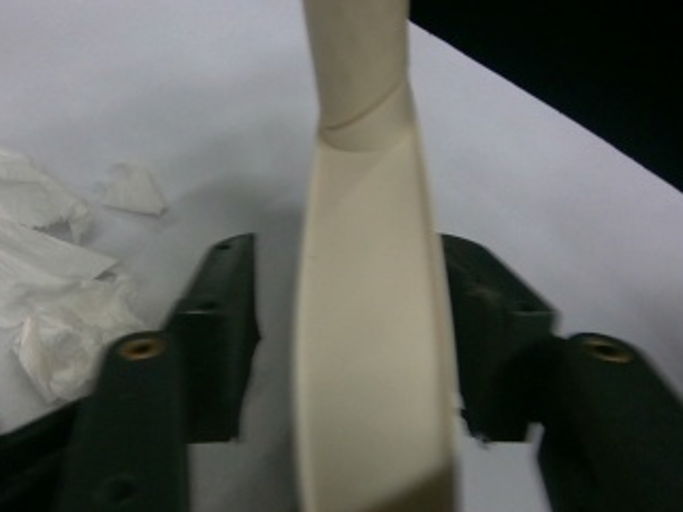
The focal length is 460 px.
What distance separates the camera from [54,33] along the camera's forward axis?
0.772 ft

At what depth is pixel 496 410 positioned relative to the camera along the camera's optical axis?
0.261 ft

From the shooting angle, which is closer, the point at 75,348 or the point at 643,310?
the point at 75,348

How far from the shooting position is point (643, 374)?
69 millimetres

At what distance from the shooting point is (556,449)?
7.2 centimetres

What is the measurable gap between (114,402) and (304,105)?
0.244 m

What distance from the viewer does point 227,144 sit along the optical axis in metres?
0.230

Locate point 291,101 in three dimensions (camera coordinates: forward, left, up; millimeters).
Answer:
(275, 30, 93)

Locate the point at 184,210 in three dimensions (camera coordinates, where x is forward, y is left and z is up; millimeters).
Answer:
(193, 67, 20)

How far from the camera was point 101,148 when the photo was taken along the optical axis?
0.646 feet

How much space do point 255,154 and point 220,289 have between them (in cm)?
16.1

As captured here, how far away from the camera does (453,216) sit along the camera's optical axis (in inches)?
10.31

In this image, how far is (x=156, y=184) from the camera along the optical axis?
196 mm

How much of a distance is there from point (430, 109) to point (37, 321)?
281 mm

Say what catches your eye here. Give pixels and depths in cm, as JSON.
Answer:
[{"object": "cream wall", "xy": [372, 353], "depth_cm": 7.7}]

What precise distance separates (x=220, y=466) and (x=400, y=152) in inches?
4.13

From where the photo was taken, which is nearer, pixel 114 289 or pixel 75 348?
pixel 75 348

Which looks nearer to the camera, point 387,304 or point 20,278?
point 387,304
